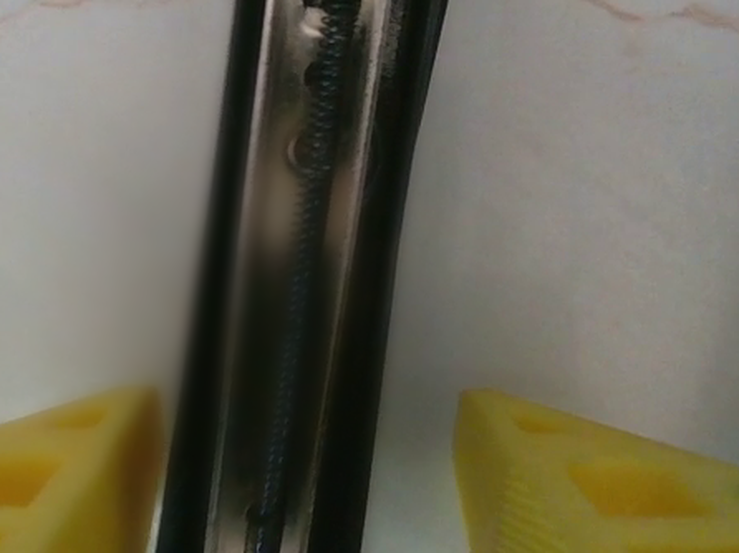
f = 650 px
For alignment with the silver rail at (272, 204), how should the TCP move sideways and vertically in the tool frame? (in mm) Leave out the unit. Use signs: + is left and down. [5, -34]
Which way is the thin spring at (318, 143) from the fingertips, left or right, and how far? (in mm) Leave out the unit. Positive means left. -1
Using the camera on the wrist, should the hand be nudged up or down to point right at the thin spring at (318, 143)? up
